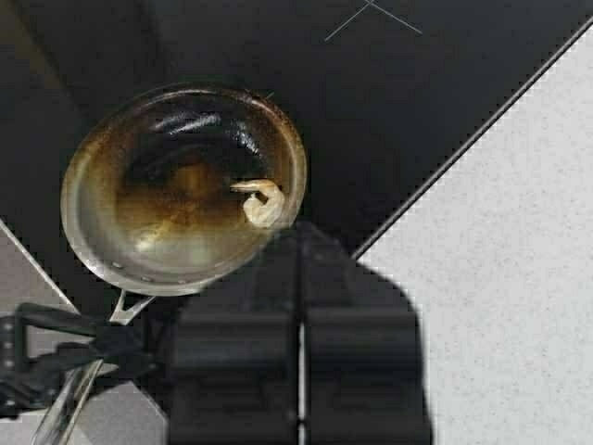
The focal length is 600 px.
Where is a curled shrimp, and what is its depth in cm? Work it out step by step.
Location: (262, 215)
Endpoints: (243, 210), (280, 190)
Size in pixels = √((280 − 243)² + (210 − 190)²) = 42 px
True size ≈ 3.6 cm
Depth = focal length × true size / size in pixels = 600 × 3.6 / 42 = 51.4 cm
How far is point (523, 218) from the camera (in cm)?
49.4
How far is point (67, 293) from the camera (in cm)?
48.9
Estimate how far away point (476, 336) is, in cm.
45.3
